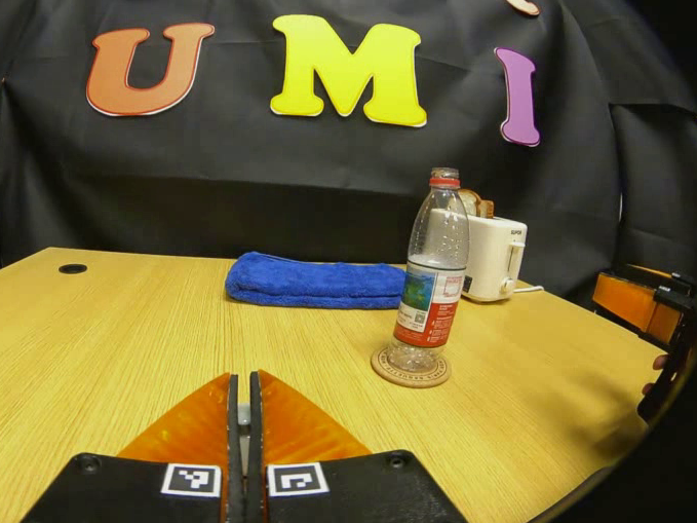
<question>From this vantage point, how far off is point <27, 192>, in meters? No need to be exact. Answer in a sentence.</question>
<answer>The camera is separated from point <27, 192> by 0.48 m.</answer>
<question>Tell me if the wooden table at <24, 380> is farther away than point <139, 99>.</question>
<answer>no</answer>
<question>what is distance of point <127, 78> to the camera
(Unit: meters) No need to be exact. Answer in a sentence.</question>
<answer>Relative to the camera, point <127, 78> sits at a depth of 0.49 m.</answer>
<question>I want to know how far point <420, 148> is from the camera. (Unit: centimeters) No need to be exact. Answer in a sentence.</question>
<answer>The range from the camera to point <420, 148> is 68 cm.</answer>
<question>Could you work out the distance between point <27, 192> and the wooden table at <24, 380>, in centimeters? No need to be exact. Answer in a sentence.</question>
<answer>The wooden table at <24, 380> lies at a distance from point <27, 192> of about 66 cm.</answer>
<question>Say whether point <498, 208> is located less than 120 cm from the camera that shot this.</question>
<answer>yes</answer>
